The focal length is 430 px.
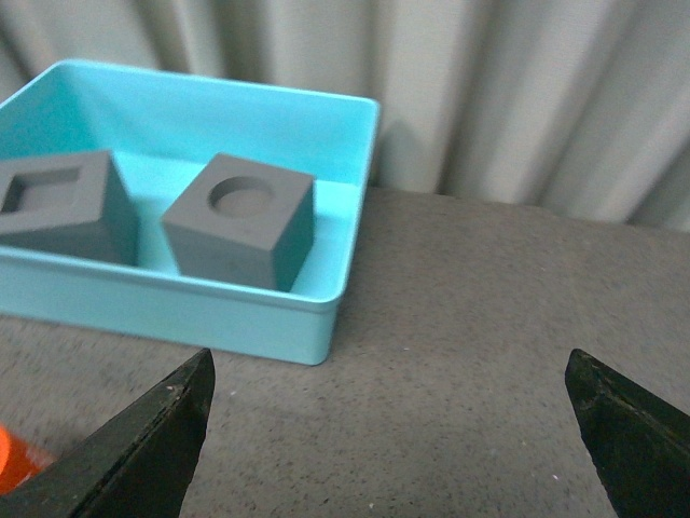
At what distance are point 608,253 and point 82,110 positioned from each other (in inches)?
22.10

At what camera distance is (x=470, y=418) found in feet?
1.02

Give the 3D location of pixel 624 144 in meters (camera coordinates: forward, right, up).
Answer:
(0.426, 0.279, 0.120)

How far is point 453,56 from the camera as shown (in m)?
0.37

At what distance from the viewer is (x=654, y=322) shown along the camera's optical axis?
14.79 inches

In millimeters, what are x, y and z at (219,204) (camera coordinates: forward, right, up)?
(342, -101, 48)

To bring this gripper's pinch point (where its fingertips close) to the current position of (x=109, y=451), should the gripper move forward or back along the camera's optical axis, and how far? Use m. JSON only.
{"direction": "back", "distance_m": 0.034}

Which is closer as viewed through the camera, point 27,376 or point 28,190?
point 27,376

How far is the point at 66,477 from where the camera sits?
6.2 centimetres

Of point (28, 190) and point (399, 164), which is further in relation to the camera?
point (399, 164)

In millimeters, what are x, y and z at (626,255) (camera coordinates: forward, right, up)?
(429, 283, 9)

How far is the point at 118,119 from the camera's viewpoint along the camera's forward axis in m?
0.45

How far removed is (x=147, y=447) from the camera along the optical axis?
2.80 inches

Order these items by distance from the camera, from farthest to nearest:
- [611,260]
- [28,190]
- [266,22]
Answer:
[611,260] > [266,22] > [28,190]

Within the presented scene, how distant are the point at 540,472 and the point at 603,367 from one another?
0.24m

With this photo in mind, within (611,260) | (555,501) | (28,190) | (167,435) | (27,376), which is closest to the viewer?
(167,435)

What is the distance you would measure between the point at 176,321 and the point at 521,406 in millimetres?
259

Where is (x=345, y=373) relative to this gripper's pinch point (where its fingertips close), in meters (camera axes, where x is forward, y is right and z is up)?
(0.227, -0.008, -0.061)

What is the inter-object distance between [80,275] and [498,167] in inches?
15.67

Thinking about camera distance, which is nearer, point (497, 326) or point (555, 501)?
point (555, 501)

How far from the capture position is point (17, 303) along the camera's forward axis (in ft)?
1.06

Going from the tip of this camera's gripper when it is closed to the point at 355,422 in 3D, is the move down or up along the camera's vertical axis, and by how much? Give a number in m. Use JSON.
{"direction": "down", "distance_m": 0.090}

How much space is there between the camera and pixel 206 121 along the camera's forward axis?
440mm

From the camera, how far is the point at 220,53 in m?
0.41

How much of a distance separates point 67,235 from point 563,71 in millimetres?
421

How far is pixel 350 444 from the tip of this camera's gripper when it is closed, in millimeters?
219

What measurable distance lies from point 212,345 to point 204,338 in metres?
0.01
